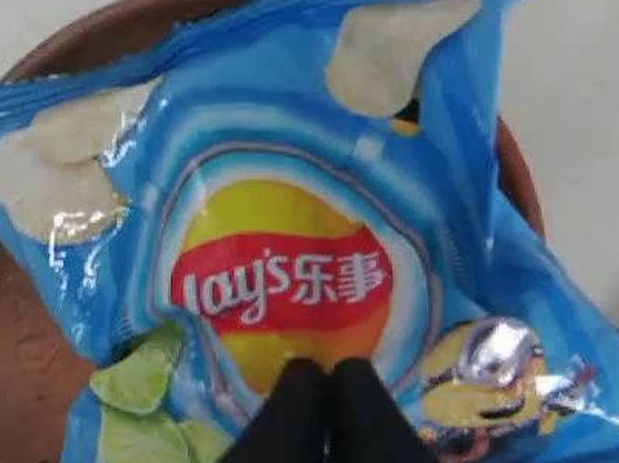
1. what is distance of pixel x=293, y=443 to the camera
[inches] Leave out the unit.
3.5
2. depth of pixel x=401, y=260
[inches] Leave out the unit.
5.1
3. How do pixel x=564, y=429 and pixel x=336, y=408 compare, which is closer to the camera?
pixel x=336, y=408
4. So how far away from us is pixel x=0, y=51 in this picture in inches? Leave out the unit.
7.0
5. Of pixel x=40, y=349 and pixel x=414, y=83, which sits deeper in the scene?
pixel x=40, y=349
